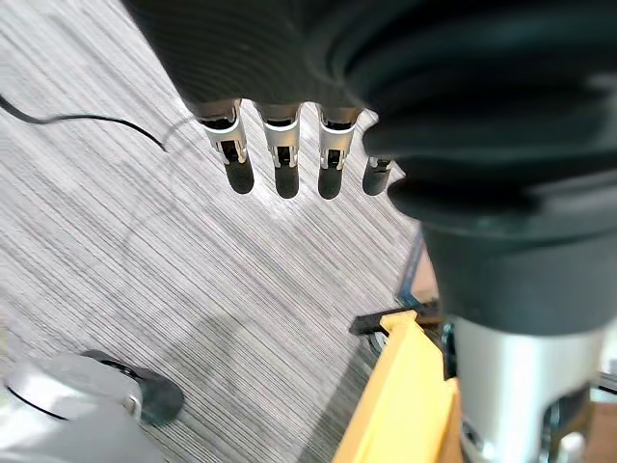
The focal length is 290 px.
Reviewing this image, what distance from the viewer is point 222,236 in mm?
627

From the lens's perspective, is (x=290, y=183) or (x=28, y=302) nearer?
(x=290, y=183)

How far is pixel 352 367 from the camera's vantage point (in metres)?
0.681

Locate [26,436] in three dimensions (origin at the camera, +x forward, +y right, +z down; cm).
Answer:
(17.4, -17.8, 12.1)

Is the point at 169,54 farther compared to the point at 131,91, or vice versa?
the point at 131,91

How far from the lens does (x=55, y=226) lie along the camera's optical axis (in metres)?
0.493

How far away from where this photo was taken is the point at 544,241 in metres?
0.043

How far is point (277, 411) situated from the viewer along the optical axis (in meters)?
0.571

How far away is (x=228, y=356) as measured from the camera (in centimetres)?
55.9

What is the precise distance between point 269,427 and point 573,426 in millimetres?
612

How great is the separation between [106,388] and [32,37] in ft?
2.343

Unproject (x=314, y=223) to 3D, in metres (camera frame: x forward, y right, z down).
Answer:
(0.763, -0.002, -0.045)

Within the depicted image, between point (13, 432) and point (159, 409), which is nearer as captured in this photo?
point (13, 432)

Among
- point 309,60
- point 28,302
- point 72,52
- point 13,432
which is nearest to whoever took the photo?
point 309,60

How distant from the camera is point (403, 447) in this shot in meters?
0.454

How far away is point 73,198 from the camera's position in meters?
0.518

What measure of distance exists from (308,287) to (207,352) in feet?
0.840

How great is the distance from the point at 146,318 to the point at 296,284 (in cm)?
30.5

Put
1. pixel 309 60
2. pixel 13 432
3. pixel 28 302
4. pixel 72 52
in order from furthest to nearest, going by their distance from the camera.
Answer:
pixel 72 52 > pixel 28 302 > pixel 13 432 > pixel 309 60

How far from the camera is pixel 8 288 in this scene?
440mm

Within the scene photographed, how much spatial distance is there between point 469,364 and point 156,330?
0.570 m

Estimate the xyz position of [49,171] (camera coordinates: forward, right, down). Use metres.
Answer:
(0.513, -0.469, -0.122)

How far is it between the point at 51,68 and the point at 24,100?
9.1 cm
